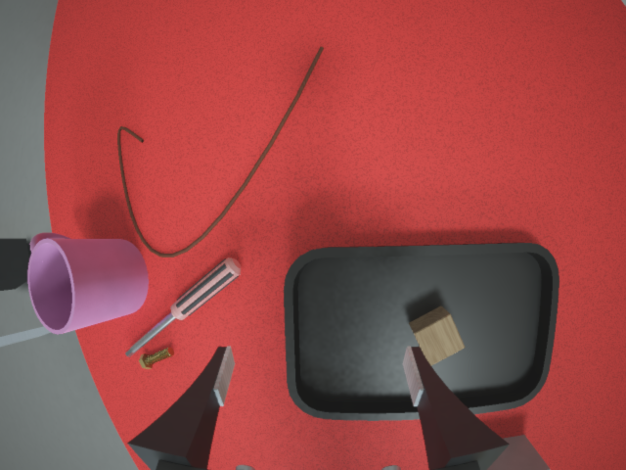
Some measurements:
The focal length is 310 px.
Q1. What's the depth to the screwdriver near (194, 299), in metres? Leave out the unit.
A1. 0.212

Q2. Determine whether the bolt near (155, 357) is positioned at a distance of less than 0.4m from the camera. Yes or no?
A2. Yes.

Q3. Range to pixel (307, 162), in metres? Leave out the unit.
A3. 0.215

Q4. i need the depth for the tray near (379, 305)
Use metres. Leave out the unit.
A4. 0.203

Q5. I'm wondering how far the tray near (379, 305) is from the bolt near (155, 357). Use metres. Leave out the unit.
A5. 0.184

